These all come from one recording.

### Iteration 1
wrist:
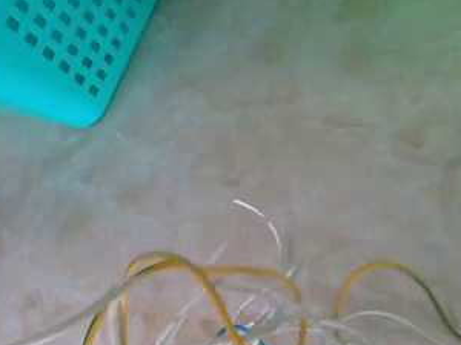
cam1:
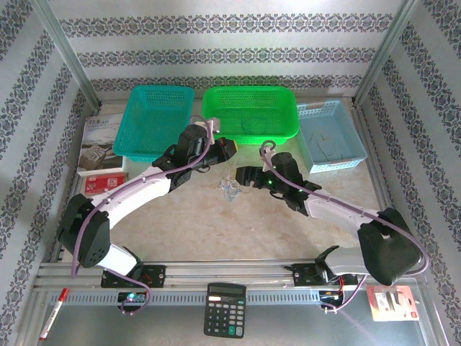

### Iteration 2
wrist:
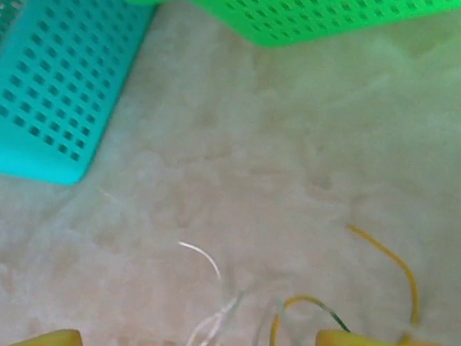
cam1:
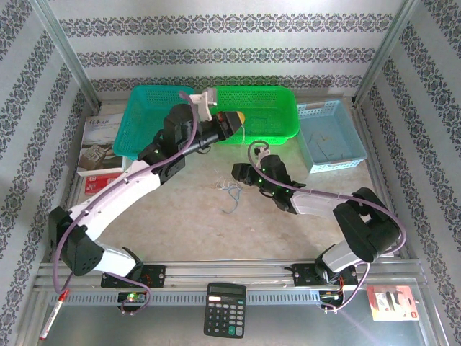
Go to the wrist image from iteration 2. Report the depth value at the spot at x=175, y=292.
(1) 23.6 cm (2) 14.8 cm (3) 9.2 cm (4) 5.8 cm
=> (1)
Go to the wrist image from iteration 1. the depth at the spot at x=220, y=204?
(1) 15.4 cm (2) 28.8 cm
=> (2)
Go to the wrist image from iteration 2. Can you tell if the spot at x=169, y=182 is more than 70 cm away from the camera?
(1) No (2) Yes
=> (1)
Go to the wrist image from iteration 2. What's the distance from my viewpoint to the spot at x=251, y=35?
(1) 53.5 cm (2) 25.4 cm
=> (2)
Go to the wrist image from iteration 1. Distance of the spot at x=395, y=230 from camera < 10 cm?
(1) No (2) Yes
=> (1)
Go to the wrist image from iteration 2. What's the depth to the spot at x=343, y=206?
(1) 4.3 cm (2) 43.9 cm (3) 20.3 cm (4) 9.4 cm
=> (3)
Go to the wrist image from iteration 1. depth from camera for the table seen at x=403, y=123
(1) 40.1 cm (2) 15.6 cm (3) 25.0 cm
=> (3)
